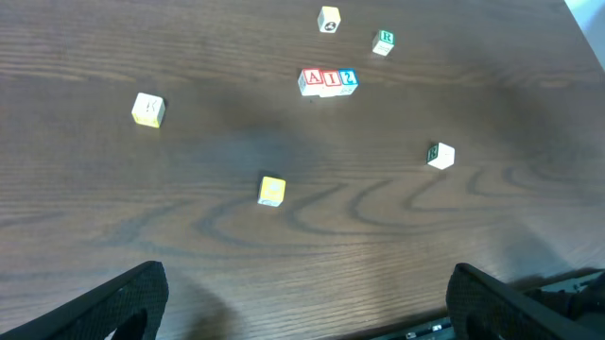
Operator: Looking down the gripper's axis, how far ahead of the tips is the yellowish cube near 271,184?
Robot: 0.281 meters from the fingertips.
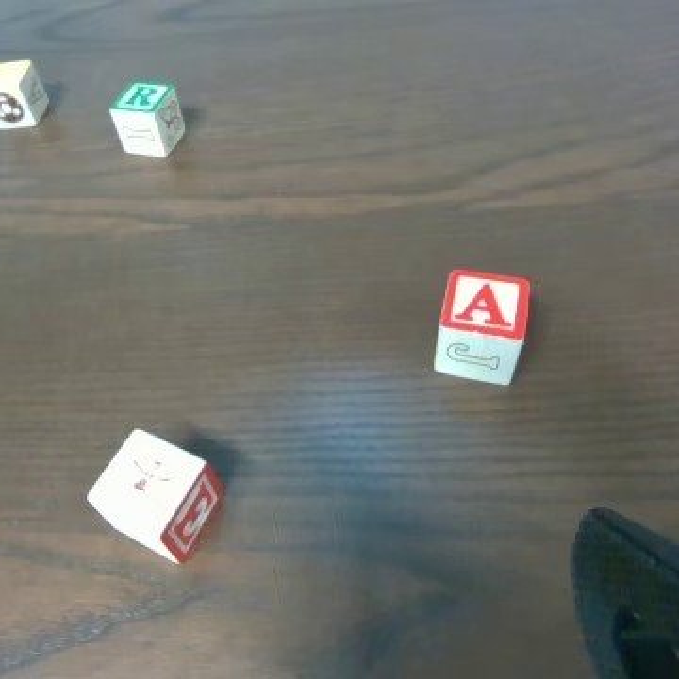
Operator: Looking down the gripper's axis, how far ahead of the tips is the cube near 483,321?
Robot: 0.133 meters from the fingertips.
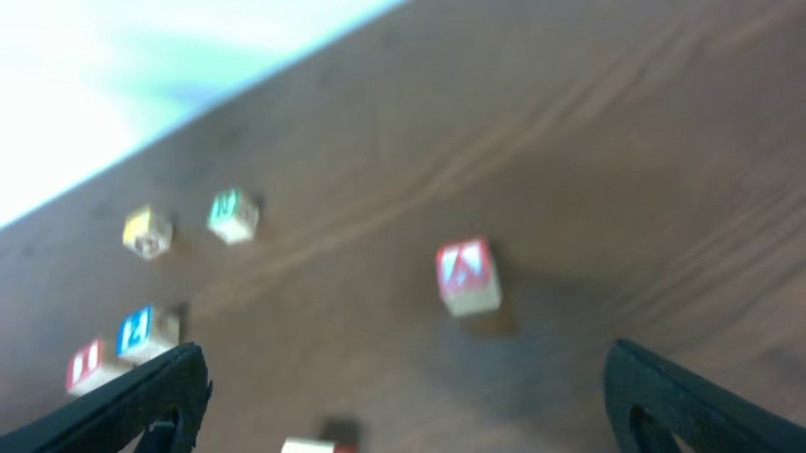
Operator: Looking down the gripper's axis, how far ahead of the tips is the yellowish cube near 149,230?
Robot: 0.279 meters from the fingertips.
